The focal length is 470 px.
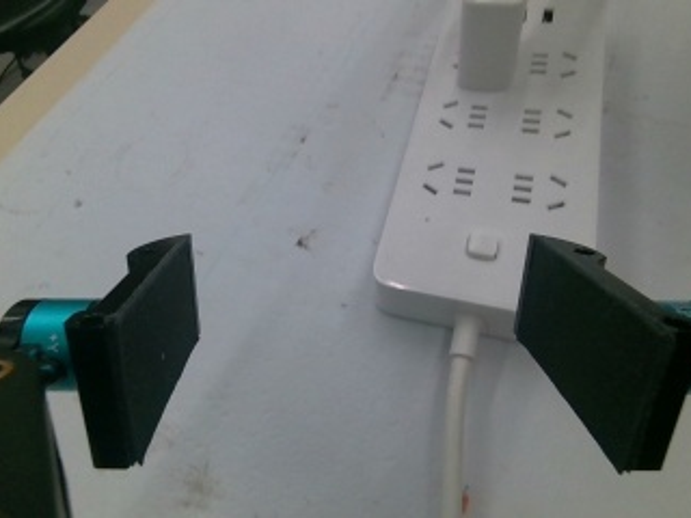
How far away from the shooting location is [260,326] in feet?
0.75

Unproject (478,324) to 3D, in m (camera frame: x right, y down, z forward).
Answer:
(0.055, 0.027, 0.198)

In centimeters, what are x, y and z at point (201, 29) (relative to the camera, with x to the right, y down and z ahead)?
(-11.5, -18.5, 36.8)

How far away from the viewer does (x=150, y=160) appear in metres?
0.30

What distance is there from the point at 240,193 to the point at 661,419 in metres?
0.24

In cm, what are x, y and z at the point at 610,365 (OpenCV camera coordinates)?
(4.5, 1.8, 8.2)

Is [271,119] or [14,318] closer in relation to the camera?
[14,318]

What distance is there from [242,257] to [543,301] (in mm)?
177

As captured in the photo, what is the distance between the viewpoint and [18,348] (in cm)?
7.5

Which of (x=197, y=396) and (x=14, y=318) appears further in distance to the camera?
(x=197, y=396)

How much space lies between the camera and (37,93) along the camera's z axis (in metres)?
0.38

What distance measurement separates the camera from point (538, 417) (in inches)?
7.57

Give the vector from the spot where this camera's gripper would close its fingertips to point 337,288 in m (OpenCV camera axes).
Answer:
(-0.006, 0.007, 0.120)

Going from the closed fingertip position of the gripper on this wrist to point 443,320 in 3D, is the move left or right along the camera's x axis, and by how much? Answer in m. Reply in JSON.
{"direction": "right", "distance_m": 0.040}

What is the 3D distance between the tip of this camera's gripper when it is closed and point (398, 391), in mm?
106

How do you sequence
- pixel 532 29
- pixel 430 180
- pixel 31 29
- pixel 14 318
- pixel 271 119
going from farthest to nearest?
pixel 31 29 > pixel 271 119 > pixel 532 29 > pixel 430 180 > pixel 14 318

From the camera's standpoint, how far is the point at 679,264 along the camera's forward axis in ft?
0.71

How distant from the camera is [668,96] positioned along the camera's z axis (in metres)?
0.27

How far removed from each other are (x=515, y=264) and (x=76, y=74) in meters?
0.38

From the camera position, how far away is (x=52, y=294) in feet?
0.84

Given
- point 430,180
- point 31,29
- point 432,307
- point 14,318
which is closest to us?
point 14,318

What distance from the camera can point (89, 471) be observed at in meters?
0.20

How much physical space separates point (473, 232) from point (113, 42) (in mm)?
360

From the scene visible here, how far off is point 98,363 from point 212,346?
0.16 m

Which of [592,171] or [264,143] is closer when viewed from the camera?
[592,171]

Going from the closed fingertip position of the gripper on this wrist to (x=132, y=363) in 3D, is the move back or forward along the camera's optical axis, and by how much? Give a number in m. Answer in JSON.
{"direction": "back", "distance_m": 0.039}

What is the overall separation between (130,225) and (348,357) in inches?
6.19
